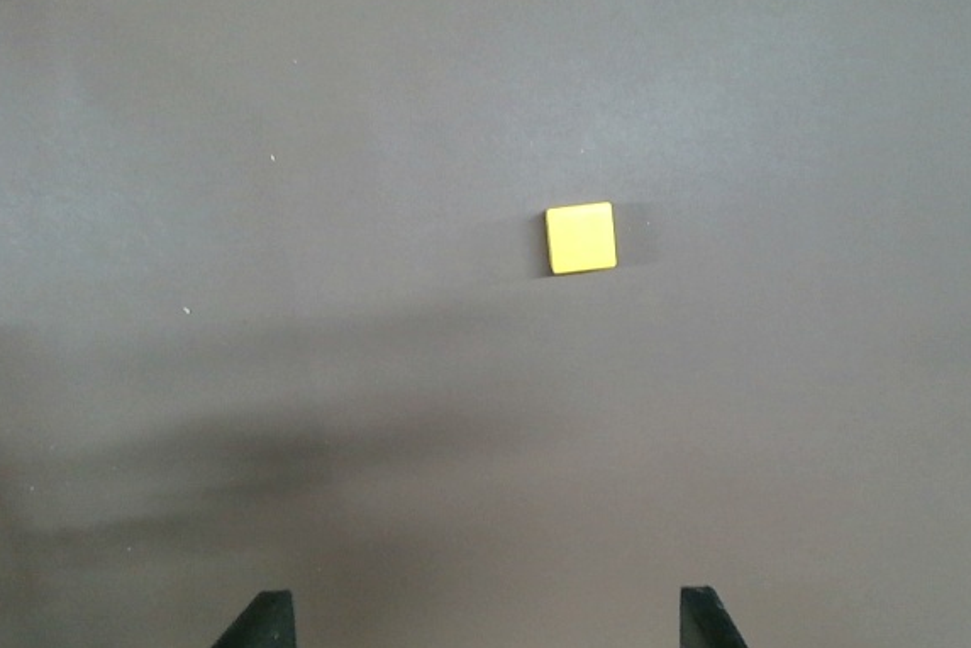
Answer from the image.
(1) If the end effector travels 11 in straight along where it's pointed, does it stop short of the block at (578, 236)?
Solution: Yes
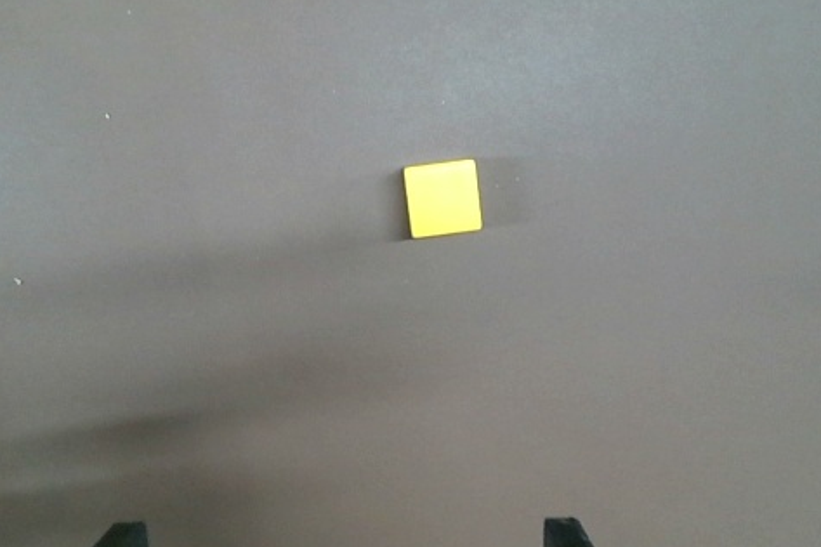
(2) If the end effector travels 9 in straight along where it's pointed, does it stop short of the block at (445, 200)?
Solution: Yes
